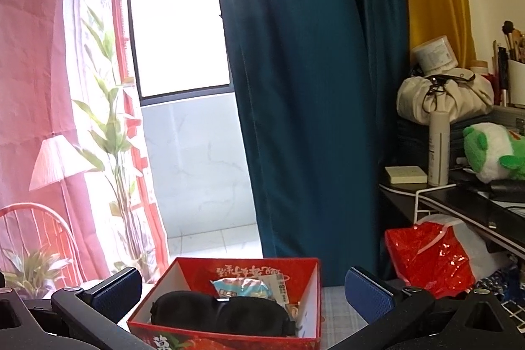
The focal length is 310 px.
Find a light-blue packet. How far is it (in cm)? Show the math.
Position in the image: (241, 287)
Endpoints: (214, 287), (269, 289)
Size in pixels = sqrt((269 - 214)^2 + (289 - 287)^2) = 55 px
Actual size ≈ 10.5 cm
Distance = focal length * actual size / size in pixels = 310 * 10.5 / 55 = 59.2 cm
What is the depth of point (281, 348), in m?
0.404
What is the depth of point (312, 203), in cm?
67.6
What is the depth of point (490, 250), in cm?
39.6
